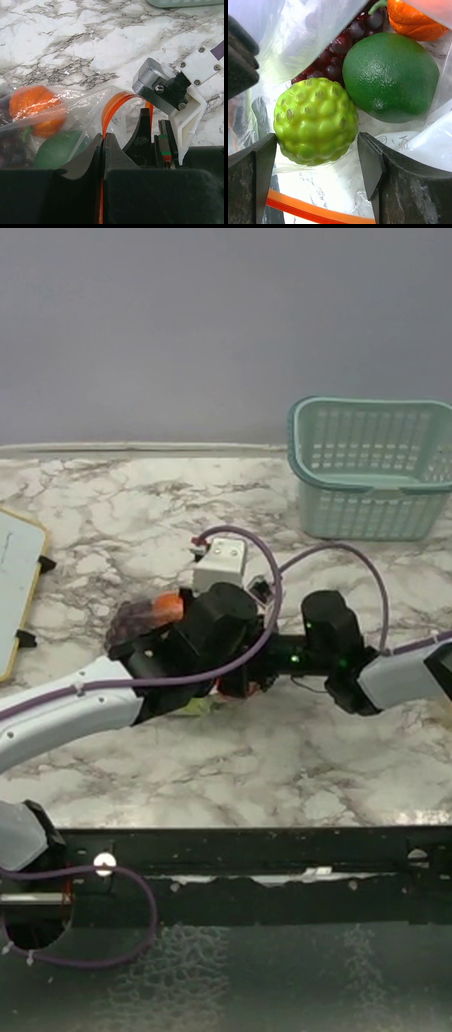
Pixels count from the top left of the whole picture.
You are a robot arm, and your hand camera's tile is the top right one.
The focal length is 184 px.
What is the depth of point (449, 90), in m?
0.144
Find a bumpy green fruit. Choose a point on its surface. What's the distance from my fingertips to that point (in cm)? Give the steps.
Where the fingertips would meet: pixel (317, 135), depth ~ 14.9 cm
Bumpy green fruit: pixel (315, 121), depth ~ 12.9 cm
Ahead = object depth - fingertip depth = 12.9 - 14.9 = -2.0 cm
Right of the fingertips ~ 0.0 cm
Down from the fingertips ~ -1.2 cm
Distance = sqrt(ahead**2 + right**2 + down**2) = sqrt((-2.0)**2 + 0.0**2 + (-1.2)**2) = 2.3 cm
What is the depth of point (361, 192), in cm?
18.8
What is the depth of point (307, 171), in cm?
26.3
